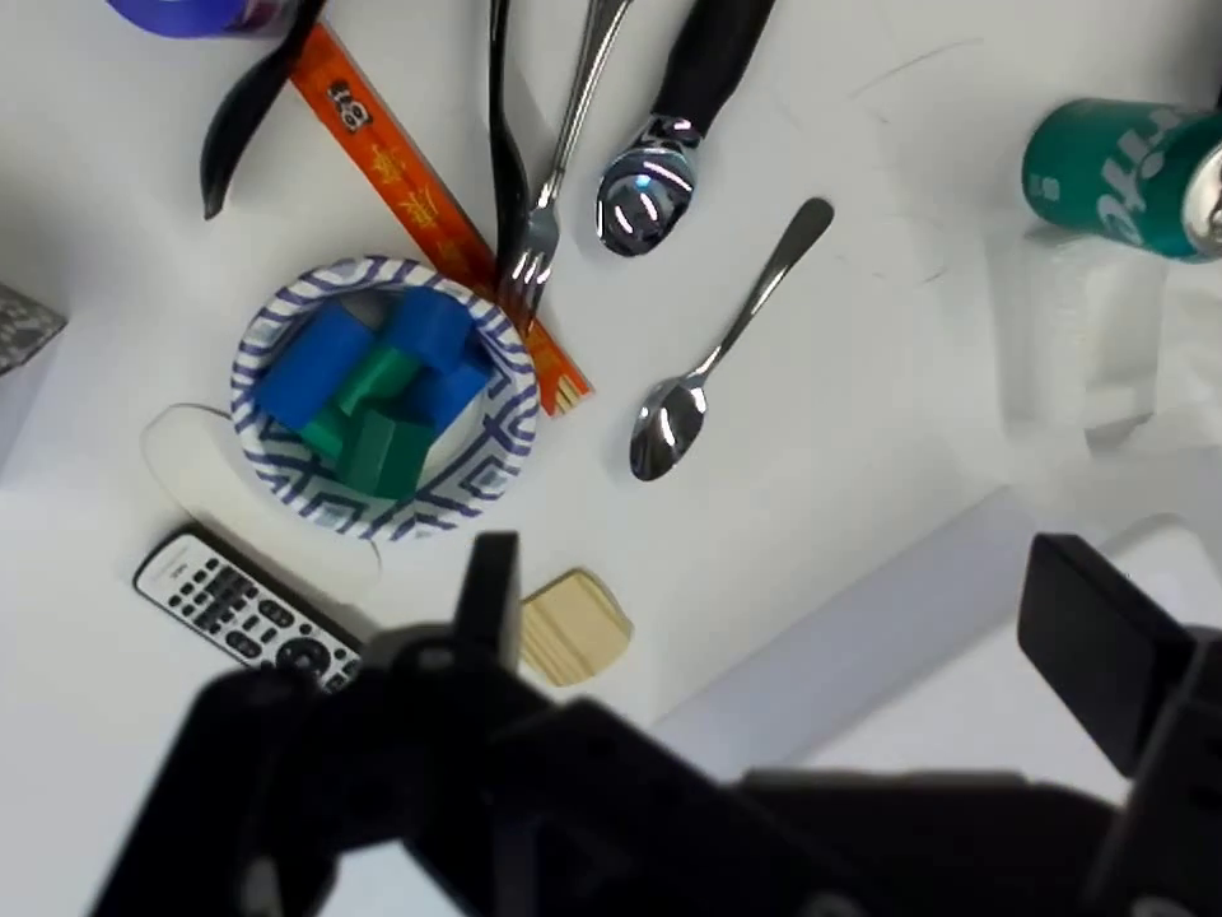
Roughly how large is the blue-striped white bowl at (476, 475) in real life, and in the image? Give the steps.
Actual span ~ 14.9 cm
Edge pixels: (248, 326), (514, 476)
Span in pixels = sqrt((514 - 248)**2 + (476 - 326)**2) = 305 px
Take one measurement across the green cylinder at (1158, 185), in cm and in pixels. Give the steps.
Actual span ~ 6.6 cm
Edge pixels: (1150, 250), (1169, 106)
Span in pixels = sqrt((1169 - 1150)**2 + (250 - 106)**2) = 145 px
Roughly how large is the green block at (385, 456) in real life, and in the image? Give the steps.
Actual span ~ 4.0 cm
Edge pixels: (371, 494), (399, 419)
Span in pixels = sqrt((399 - 371)**2 + (494 - 419)**2) = 80 px
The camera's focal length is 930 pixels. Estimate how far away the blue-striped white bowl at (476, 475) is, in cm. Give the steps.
Depth = focal length * actual span / span in pixels = 930 * 14.9 / 305 = 45.4 cm
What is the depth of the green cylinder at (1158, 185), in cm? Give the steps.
Depth = focal length * actual span / span in pixels = 930 * 6.6 / 145 = 42.3 cm
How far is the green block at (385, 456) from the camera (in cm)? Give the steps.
Depth = focal length * actual span / span in pixels = 930 * 4.0 / 80 = 46.5 cm
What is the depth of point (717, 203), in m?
0.49
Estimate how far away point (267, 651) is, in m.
0.53
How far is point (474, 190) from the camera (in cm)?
46.4
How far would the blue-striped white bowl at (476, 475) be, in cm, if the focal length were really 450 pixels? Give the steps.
Depth = focal length * actual span / span in pixels = 450 * 14.9 / 305 = 22.0 cm
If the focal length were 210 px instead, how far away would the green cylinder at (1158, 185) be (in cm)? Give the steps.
Depth = focal length * actual span / span in pixels = 210 * 6.6 / 145 = 9.6 cm
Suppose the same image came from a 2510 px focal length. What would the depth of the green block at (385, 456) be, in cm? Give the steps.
Depth = focal length * actual span / span in pixels = 2510 * 4.0 / 80 = 125.5 cm
